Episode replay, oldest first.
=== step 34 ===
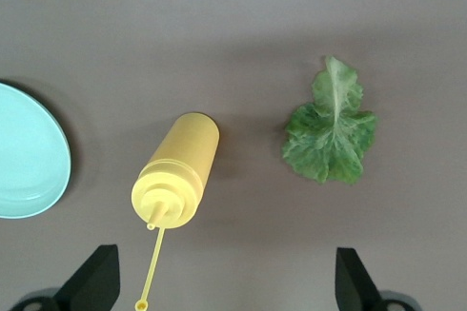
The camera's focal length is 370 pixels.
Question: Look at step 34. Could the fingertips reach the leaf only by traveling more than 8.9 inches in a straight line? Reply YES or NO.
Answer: YES.

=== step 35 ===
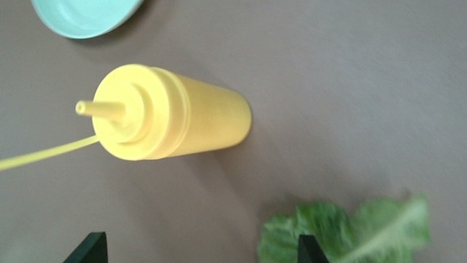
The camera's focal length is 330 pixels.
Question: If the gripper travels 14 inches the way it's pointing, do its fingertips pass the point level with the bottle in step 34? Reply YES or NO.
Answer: YES.

